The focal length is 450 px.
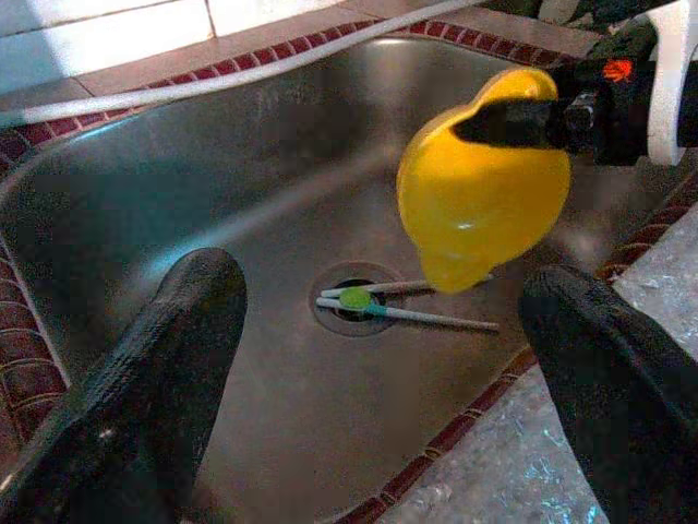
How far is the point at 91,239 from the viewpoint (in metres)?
0.33

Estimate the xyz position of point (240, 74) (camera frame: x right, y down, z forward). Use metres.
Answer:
(-0.094, -0.156, 0.367)

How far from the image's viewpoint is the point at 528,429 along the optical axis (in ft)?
0.38

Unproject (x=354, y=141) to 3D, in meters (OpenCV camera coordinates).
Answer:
(0.002, -0.132, 0.487)

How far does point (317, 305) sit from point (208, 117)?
183 millimetres

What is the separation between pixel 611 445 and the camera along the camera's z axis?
0.232ft

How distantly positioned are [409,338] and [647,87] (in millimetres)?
238

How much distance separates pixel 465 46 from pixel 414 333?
271mm

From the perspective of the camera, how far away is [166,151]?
355 millimetres

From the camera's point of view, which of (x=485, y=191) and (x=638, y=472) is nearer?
(x=638, y=472)

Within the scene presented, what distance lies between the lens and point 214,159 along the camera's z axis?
38.7cm

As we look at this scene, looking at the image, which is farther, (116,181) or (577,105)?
(116,181)

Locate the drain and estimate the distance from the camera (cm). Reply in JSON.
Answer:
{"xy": [354, 326], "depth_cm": 37.0}

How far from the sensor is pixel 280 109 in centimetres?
40.8

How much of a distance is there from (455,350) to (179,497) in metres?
0.31

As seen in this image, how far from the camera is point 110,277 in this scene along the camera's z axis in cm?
34.8

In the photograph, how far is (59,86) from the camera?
1.152 feet
